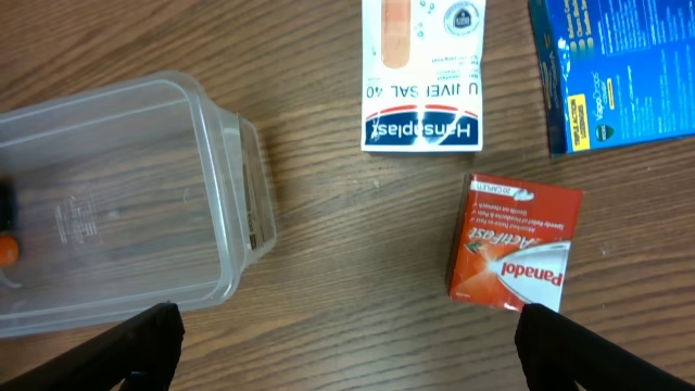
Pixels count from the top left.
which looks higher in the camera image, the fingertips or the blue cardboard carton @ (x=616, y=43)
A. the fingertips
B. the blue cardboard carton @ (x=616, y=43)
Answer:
B
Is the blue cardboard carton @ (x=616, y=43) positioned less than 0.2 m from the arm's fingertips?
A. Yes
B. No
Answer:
B
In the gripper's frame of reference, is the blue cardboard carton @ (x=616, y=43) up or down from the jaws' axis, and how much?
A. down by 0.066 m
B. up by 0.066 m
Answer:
B
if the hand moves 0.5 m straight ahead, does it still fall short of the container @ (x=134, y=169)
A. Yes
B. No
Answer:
B
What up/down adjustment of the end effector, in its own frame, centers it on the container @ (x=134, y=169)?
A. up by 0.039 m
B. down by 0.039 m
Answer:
B
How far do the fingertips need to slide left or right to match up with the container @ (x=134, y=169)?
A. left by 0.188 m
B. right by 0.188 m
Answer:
A
